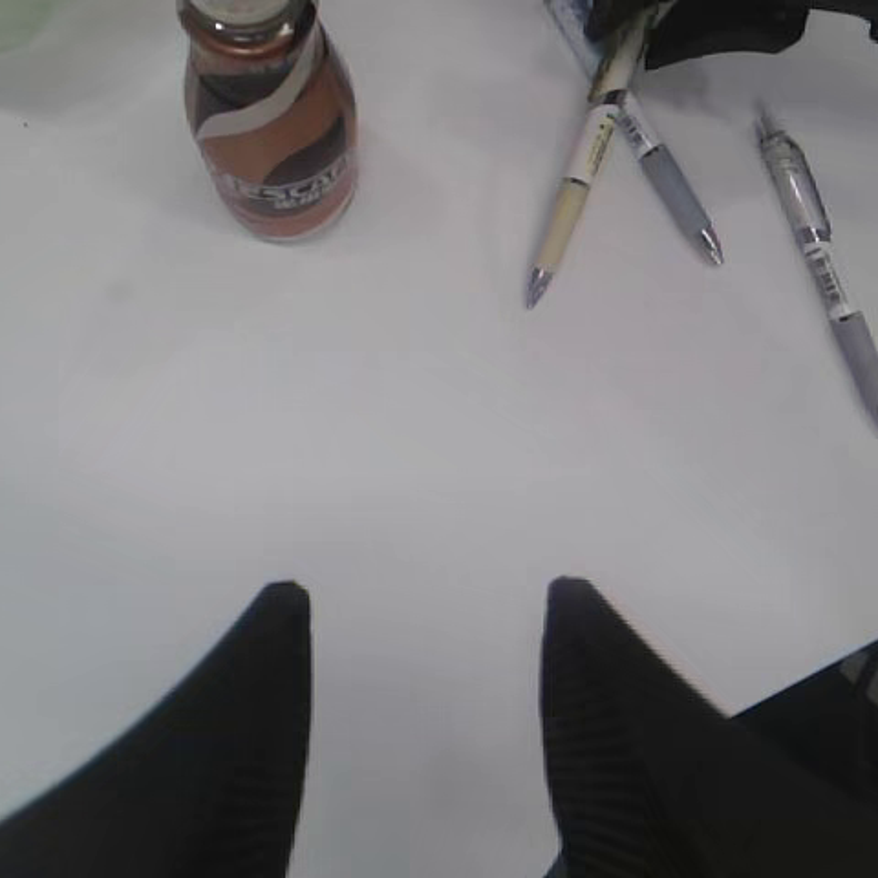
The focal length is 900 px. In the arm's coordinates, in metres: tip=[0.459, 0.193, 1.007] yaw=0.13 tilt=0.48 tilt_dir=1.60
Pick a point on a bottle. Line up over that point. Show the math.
Bottle: at (269, 90)
Where the gripper would land: (386, 554)
Error right in the image ≈ -0.038 m
Error up in the image ≈ 0.141 m
Image right, in the arm's axes = (cos(yaw), sin(yaw)) = (cos(0.13), sin(0.13)) = (0.992, 0.130)
Image up, in the arm's axes = (-sin(yaw), cos(yaw)) = (-0.130, 0.992)
Move = error right × image right + error up × image up = -0.038 × (0.992, 0.130) + 0.141 × (-0.130, 0.992) = (-0.056, 0.135) m
New position = tip + move = (0.459, 0.193) + (-0.056, 0.135) = (0.403, 0.328) m
Length of the move = √((-0.056)² + 0.135²) = 0.146 m
Lined up before the move (within 0.02 m)? 0.146 ≥ 0.02, so no
